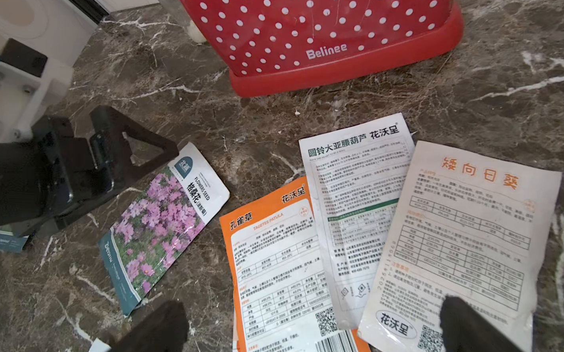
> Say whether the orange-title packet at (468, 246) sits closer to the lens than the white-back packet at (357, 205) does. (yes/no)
Yes.
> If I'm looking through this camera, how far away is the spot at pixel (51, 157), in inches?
Roughly 8.6in.
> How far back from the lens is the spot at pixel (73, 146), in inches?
8.6in, roughly.
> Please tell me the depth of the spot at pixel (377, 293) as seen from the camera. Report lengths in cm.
Looks like 21.3cm.
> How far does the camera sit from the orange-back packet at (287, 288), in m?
It's roughly 0.247m from the lens.
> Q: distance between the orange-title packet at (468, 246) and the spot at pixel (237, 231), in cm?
That's roughly 21.6cm.
